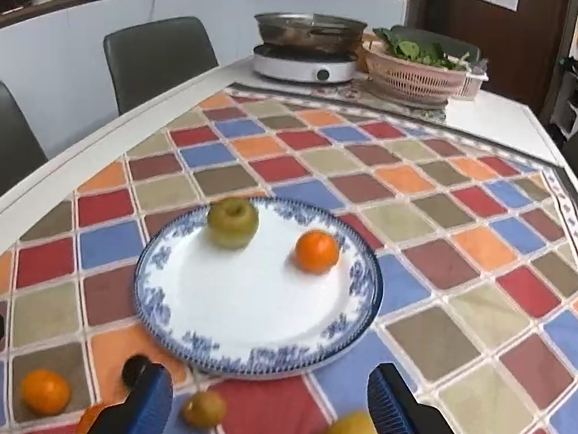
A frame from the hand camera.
Would the blue-and-white plate at (172, 317) have to move leftward in the picture to reach its centre?

no

After a top-bottom mirror of this image, would the part of the blue-and-white plate at (172, 317) sit in the right or left half?

left

